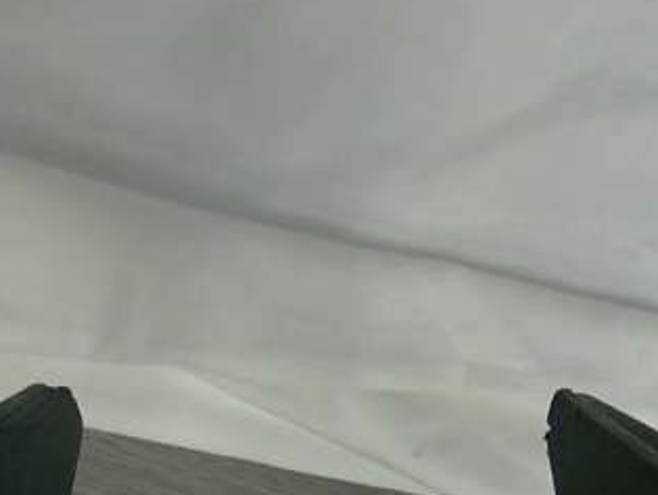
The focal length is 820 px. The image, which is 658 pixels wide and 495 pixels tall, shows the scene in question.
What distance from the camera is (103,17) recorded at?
0.21 metres

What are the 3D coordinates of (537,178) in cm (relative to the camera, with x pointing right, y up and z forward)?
(6.6, 2.1, 26.1)

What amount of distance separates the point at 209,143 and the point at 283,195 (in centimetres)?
2.6

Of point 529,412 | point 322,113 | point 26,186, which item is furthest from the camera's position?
point 529,412

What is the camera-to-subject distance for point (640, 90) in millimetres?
266

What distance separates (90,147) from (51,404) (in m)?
0.10

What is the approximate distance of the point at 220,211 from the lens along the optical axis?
23.2cm

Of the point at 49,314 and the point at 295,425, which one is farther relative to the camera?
the point at 295,425

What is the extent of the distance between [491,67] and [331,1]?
53 mm

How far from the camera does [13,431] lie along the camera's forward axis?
118mm

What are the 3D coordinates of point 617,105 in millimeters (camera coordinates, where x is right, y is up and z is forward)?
(92, 45, 264)

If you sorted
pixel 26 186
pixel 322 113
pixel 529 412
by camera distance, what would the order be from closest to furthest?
1. pixel 26 186
2. pixel 322 113
3. pixel 529 412

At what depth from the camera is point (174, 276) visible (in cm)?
22.9

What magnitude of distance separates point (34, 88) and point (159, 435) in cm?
10.3

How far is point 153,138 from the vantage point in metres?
0.22

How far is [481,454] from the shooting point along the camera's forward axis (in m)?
0.26

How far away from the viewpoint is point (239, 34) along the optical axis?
22.2 cm

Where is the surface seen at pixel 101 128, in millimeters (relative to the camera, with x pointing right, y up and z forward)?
(-59, 31, 217)

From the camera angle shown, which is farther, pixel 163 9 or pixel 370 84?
pixel 370 84

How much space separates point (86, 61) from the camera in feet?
0.70

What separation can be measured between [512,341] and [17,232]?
6.07 inches

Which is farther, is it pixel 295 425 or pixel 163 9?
pixel 295 425
